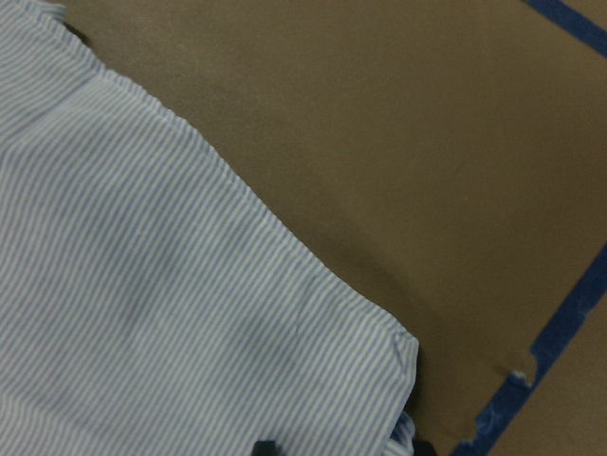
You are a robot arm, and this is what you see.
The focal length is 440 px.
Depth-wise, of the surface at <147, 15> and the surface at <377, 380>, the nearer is the surface at <377, 380>.
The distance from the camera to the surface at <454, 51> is 0.181 m.
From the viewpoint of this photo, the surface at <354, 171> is 0.175 m away.
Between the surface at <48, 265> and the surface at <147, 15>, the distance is 0.114 m.
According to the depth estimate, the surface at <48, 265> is 0.168 m from the camera.
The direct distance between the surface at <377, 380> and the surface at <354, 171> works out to 0.079 m.
